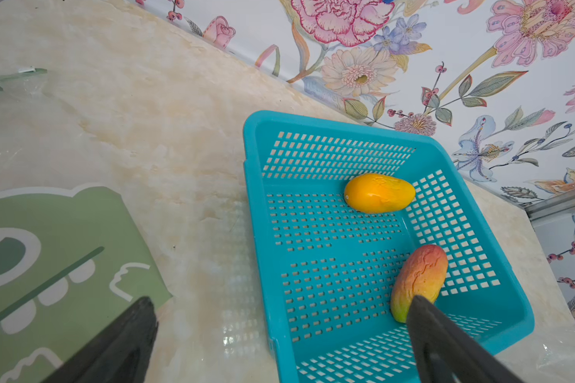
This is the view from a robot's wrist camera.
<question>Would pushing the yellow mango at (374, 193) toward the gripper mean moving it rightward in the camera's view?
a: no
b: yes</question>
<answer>a</answer>
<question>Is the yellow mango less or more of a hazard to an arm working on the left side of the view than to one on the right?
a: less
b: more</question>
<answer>a</answer>
